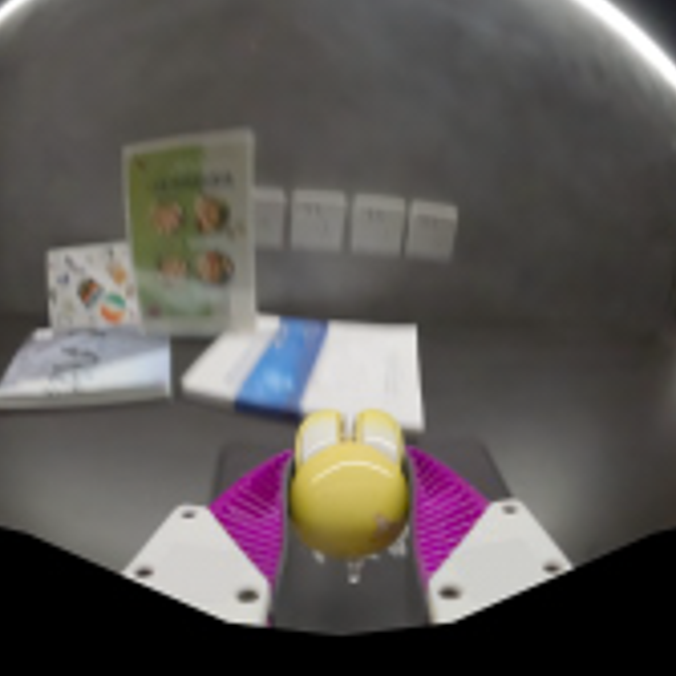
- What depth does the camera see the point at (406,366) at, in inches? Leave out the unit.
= 19.7
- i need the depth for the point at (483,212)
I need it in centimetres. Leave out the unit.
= 59.9
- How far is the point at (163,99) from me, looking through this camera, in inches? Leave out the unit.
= 17.6
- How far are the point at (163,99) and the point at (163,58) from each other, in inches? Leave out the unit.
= 3.4
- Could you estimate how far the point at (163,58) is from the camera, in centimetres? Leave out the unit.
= 40.9
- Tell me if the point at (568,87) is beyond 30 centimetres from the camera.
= yes
